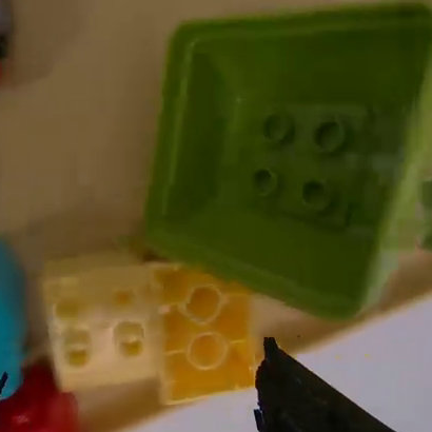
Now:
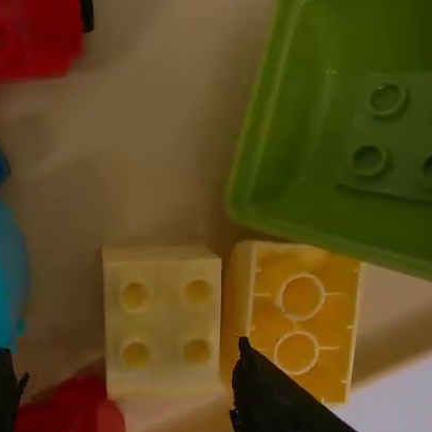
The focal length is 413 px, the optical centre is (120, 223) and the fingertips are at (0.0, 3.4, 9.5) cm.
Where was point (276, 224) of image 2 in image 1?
[182, 248]
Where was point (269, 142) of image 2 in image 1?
[177, 171]
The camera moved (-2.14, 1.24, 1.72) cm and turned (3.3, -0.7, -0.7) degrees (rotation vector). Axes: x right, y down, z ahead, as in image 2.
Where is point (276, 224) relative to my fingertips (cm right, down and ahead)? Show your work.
Match in image 1: (182, 248)
Lens distortion: small
Without the rotation = (182, 248) rotated by (-3.3, 0.7, 0.7) degrees = (187, 273)
Shift in x = 187 - 276 = -89 px
Pixels from centre = 187 - 120 = 67 px
Depth = (focal length * move right - pixels from centre * move ahead) / shift = (413 * (-2.14) - 67 * 1.72) / (-89) = (-883.82 - 115.24) / (-89) = -999.06 / (-89) = 11.2 cm
Right of the camera = (x - centre x) * depth / focal length = (276 - 120) * 11.2 / 413 = 4.2 cm
Down from the camera = (y - centre y) * depth / focal length = (224 - 223) * 11.2 / 413 = 0.0 cm
From the fingertips = (right, down, depth) - fingertips = (4.2, 0.0, 11.2) - (0.0, 3.4, 9.5) = (4.2, -3.4, 1.7) cm
Between the fingers? no
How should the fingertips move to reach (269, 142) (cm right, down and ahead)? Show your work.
Match in image 1: (177, 171)
Lens distortion: small
Without the rotation = (177, 171) rotated by (-3.3, 0.7, 0.7) degrees = (182, 196)
Shift in x = 182 - 269 = -87 px
Pixels from centre = 182 - 120 = 62 px
Depth = (focal length * move right - pixels from centre * move ahead) / shift = (413 * (-2.14) - 62 * 1.72) / (-87) = (-883.82 - 106.64) / (-87) = -990.46 / (-87) = 11.4 cm
Right of the camera = (x - centre x) * depth / focal length = (269 - 120) * 11.4 / 413 = 4.1 cm
Down from the camera = (y - centre y) * depth / focal length = (142 - 223) * 11.4 / 413 = -2.2 cm
From the fingertips = (right, down, depth) - fingertips = (4.1, -2.2, 11.4) - (0.0, 3.4, 9.5) = (4.1, -5.6, 1.9) cm
Between the fingers? no
